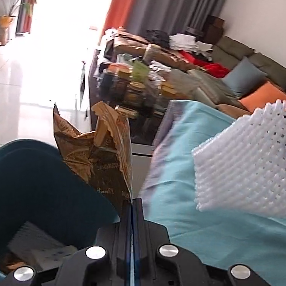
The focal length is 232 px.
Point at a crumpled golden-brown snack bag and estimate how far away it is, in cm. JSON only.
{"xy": [95, 152], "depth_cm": 13.2}
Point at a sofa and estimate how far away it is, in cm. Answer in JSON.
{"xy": [277, 77], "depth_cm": 172.1}
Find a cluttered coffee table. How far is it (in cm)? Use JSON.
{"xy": [134, 81], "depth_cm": 104.9}
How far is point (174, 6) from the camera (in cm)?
282.6
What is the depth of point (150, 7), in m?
2.811
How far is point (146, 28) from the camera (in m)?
3.004
